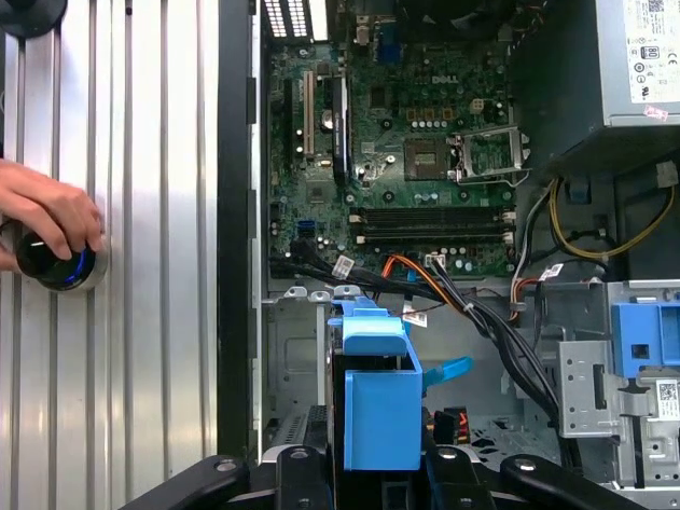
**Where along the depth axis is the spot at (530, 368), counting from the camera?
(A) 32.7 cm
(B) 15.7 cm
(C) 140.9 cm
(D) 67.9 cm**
A

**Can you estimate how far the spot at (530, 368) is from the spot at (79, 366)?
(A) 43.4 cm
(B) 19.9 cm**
A

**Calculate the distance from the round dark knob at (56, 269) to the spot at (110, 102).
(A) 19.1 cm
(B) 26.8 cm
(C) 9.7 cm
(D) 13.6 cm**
A

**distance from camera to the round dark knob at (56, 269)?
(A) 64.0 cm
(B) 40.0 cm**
B

